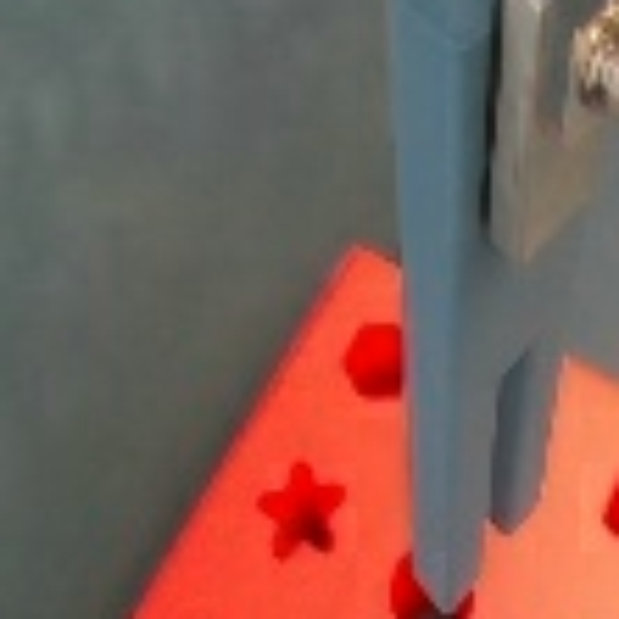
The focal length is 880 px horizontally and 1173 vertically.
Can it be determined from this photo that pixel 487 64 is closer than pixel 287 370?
Yes

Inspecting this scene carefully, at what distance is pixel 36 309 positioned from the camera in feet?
1.35

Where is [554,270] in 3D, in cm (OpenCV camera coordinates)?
(5.0, -0.6, 17.2)

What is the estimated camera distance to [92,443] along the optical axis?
423mm

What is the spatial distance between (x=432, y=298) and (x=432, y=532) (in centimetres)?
6.7

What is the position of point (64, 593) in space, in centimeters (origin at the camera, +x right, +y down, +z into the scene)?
(-11.0, 9.8, 41.4)

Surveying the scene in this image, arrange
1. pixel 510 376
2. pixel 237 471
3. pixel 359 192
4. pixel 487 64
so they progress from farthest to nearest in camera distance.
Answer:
pixel 359 192 → pixel 237 471 → pixel 510 376 → pixel 487 64

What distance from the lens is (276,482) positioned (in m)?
0.41

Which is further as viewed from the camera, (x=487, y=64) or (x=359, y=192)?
(x=359, y=192)

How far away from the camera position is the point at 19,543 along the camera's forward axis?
405mm

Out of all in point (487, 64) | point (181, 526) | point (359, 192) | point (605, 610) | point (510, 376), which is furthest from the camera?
point (359, 192)

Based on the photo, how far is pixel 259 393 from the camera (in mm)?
469

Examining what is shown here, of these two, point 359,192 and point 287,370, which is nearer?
point 287,370

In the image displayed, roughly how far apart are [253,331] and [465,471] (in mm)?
284

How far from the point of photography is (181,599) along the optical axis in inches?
15.17

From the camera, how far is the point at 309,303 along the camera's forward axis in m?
0.49

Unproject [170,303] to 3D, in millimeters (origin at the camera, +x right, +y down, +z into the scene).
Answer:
(-67, -2, 446)

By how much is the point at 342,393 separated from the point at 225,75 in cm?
14.2

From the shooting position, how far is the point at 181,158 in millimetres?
452

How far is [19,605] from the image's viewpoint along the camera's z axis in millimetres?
403

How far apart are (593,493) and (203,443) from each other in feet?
0.64

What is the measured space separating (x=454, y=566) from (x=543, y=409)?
3.7 cm

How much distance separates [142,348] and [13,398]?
0.200ft
